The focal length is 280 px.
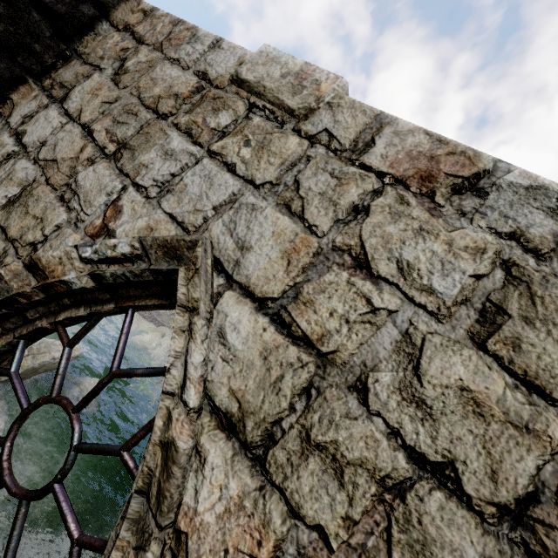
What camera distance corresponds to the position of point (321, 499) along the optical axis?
92 cm

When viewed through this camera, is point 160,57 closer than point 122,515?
No

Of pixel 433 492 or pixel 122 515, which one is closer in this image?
pixel 433 492

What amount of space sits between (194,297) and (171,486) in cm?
69

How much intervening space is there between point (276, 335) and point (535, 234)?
107 cm

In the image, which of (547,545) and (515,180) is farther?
(515,180)

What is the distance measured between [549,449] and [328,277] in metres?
0.87

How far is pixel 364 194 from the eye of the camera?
51.1 inches

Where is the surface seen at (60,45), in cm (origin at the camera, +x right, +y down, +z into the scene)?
(-187, -199, 238)

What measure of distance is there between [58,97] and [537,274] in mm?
3322

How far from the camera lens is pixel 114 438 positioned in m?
18.3

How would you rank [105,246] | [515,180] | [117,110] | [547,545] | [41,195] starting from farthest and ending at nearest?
[117,110] → [41,195] → [105,246] → [515,180] → [547,545]

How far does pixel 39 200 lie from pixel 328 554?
2.40 metres

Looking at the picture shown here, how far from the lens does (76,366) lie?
71.1ft

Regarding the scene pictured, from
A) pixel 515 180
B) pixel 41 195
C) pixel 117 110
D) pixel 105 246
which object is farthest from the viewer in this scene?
pixel 117 110

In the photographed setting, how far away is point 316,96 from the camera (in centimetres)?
156

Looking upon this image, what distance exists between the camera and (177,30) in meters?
2.20

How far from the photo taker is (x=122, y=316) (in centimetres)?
3397

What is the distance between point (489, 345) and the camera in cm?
97

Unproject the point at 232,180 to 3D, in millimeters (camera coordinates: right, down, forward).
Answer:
(-253, -537, 1515)

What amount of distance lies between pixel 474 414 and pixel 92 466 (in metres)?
21.0

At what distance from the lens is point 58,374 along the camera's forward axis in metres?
1.56

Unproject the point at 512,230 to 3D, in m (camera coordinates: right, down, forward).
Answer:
(0.91, -0.19, 1.09)
